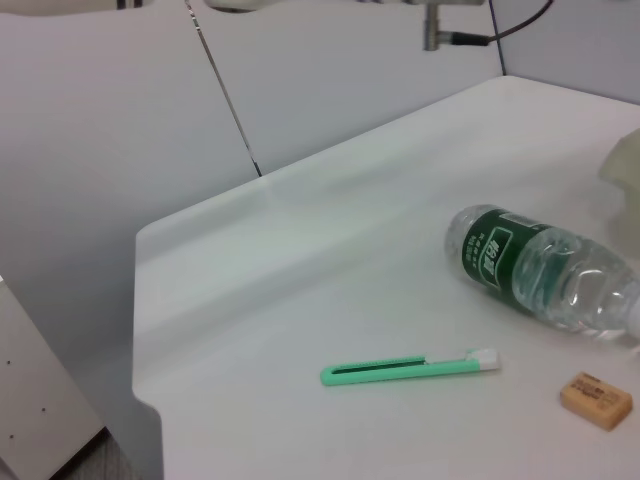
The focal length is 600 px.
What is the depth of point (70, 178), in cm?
82.6
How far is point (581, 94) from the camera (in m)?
0.764
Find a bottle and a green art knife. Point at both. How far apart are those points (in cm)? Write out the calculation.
Bottle: at (540, 275), depth ≈ 39.8 cm
Green art knife: at (410, 369), depth ≈ 41.3 cm
Difference in the image plane ≈ 10.5 cm
Depth difference = 41.3 - 39.8 = 1.5 cm
Straight-line distance = √(difference in the image plane² + depth difference²) = √(10.5² + 1.5²) = 10.6 cm
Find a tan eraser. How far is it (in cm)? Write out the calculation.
Position in the image: (597, 399)
Opposite edges: (586, 419), (605, 382)
Size in the image = √((605 - 586)² + (419 - 382)²) = 42 px
Actual size ≈ 2.4 cm
Depth = focal length × actual size / size in the image = 600 × 2.4 / 42 = 34.3 cm
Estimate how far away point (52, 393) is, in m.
1.565
